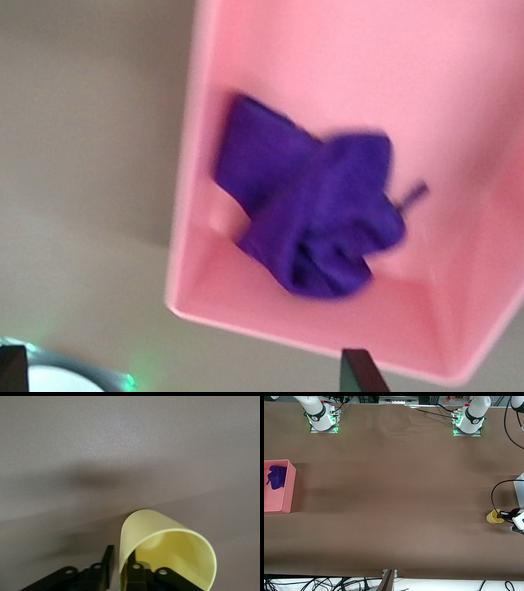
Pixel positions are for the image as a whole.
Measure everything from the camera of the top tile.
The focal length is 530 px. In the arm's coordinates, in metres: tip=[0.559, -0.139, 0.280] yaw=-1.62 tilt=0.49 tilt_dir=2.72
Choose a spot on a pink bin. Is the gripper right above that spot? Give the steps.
Pink bin: pixel (196, 112)
Spot straight below the gripper: (277, 47)
Gap right in the picture ~ -0.040 m
Gap up in the picture ~ -0.008 m
Picture right, in the arm's axes = (cos(yaw), sin(yaw)) = (cos(-1.62), sin(-1.62)) = (-0.049, -0.999)
Picture up, in the arm's axes = (-sin(yaw), cos(yaw)) = (0.999, -0.049)
Move = gap right * picture right + gap up * picture up = -0.040 * (-0.049, -0.999) + (-0.008) * (0.999, -0.049) = (-0.006, 0.040) m
New position = tip + move = (0.559, -0.139) + (-0.006, 0.040) = (0.553, -0.099) m
Length of the move = sqrt((-0.006)**2 + 0.040**2) = 0.040 m
Lined up (within 0.02 m)? 0.040 >= 0.02, so no
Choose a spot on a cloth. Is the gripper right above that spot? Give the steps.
Cloth: pixel (310, 200)
Spot straight below the gripper: (277, 47)
Gap right in the picture ~ 0.036 m
Gap up in the picture ~ -0.113 m
Picture right, in the arm's axes = (cos(yaw), sin(yaw)) = (cos(-1.62), sin(-1.62)) = (-0.049, -0.999)
Picture up, in the arm's axes = (-sin(yaw), cos(yaw)) = (0.999, -0.049)
Move = gap right * picture right + gap up * picture up = 0.036 * (-0.049, -0.999) + (-0.113) * (0.999, -0.049) = (-0.115, -0.030) m
New position = tip + move = (0.559, -0.139) + (-0.115, -0.030) = (0.444, -0.169) m
Length of the move = sqrt((-0.115)**2 + (-0.030)**2) = 0.119 m
Lined up (within 0.02 m)? 0.119 >= 0.02, so no
